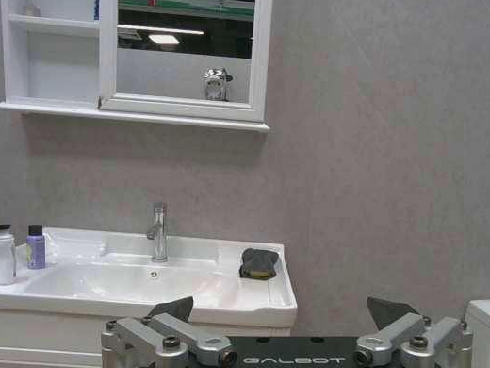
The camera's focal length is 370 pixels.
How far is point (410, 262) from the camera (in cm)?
119.0
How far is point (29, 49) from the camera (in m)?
1.060
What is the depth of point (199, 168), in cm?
114.1
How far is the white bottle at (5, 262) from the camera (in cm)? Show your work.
Physical span ≈ 14.6 cm
Endpoints: (3, 224), (7, 284)
Apparent span = √((7 − 3)² + (284 − 224)²) = 60 px
Depth = focal length × physical span / apparent span = 370 × 14.6 / 60 = 90.0 cm
